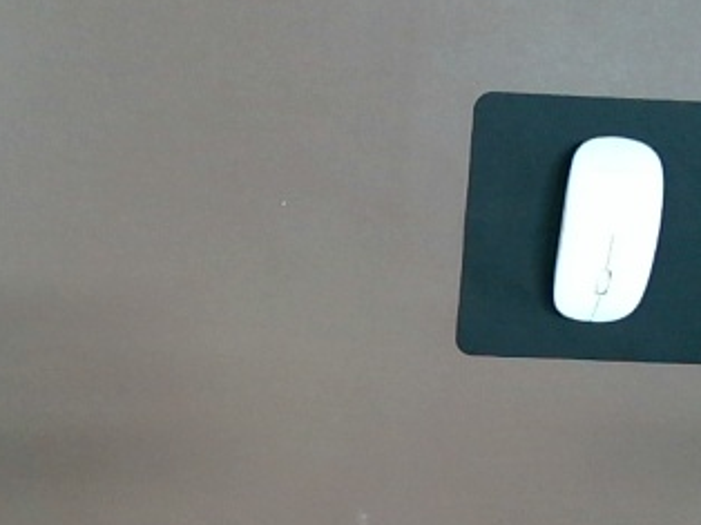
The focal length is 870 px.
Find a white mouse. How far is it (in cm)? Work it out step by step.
Position in the image: (612, 220)
Edges: (598, 321), (622, 137)
Span in the image = sqrt((622 - 598)**2 + (321 - 137)**2) = 186 px
Actual span ~ 11.1 cm
Distance from the camera = focal length * actual span / span in the image = 870 * 11.1 / 186 = 51.9 cm
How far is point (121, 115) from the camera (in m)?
0.522
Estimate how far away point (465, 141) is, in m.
0.525
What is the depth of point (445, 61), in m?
0.516
